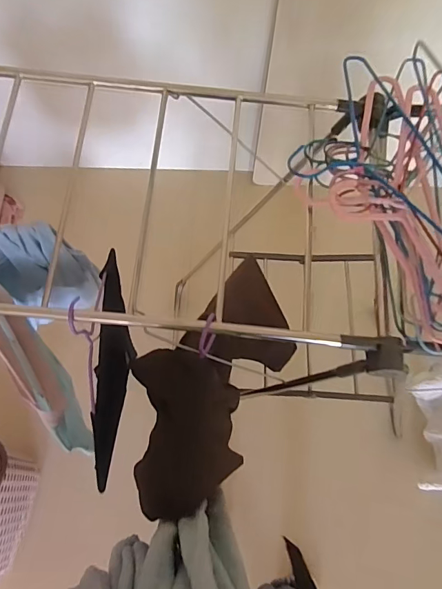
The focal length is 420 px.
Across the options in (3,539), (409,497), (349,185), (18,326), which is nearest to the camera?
(349,185)

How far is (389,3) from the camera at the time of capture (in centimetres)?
122.4

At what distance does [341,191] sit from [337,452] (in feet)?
3.451

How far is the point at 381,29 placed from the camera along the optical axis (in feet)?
4.166

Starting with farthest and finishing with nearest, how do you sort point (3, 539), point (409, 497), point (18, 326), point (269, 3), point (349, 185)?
point (409, 497) > point (269, 3) > point (3, 539) > point (18, 326) > point (349, 185)

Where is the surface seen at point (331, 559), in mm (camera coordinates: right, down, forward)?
(346, 840, 1297)

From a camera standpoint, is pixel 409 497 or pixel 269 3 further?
pixel 409 497

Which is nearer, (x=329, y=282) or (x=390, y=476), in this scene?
(x=329, y=282)

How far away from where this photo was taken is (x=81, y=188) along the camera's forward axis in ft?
4.217

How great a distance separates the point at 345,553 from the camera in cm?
130.6

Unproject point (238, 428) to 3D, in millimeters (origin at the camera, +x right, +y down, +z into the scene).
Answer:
(60, 496, 1514)

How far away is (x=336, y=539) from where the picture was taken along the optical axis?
1317mm

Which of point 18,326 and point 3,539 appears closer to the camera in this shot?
point 18,326

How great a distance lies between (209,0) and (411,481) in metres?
1.578

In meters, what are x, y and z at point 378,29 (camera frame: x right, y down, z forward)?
(0.438, -0.746, 1.269)

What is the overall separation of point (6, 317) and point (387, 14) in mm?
1282

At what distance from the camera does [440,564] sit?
1234mm

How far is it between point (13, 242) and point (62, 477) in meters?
0.884

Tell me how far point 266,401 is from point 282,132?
3.218ft

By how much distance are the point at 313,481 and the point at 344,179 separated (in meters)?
1.090

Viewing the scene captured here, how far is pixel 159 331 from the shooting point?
82.3cm

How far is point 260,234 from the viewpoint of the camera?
3.641 ft

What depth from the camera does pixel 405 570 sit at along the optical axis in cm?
126.1
